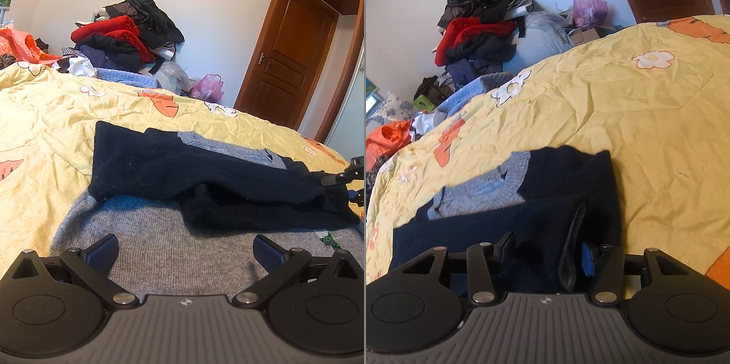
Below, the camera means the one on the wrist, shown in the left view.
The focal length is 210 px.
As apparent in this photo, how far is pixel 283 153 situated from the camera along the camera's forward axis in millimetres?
430

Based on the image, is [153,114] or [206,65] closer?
[153,114]

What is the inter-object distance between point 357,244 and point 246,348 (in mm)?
301

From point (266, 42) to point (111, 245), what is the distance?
7.975 ft

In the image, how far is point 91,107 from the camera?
0.326 m

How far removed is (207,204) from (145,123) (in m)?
0.219

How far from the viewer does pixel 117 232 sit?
147mm

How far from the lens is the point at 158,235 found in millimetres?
156

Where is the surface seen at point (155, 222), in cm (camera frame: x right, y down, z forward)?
(-2.2, 3.2, 16.6)

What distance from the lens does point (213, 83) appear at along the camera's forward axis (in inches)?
70.25

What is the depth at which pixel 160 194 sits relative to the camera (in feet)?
0.601

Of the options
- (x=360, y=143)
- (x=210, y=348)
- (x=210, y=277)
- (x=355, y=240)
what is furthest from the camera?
(x=360, y=143)

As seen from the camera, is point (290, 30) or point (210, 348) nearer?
point (210, 348)

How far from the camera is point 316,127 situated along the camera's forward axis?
6.681 feet

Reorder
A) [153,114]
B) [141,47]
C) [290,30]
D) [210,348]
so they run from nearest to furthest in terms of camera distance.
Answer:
[210,348] → [153,114] → [141,47] → [290,30]

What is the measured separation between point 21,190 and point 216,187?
18.2cm

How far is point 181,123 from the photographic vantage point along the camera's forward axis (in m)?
0.384

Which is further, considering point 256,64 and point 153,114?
point 256,64

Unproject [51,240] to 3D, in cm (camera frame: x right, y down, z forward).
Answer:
(-9.4, 4.2, 12.6)

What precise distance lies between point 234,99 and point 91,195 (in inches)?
91.17

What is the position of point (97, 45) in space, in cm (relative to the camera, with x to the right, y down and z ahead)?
(-59.9, -97.0, 117.2)

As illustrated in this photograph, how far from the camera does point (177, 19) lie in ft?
5.449

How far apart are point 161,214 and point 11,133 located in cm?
24.1
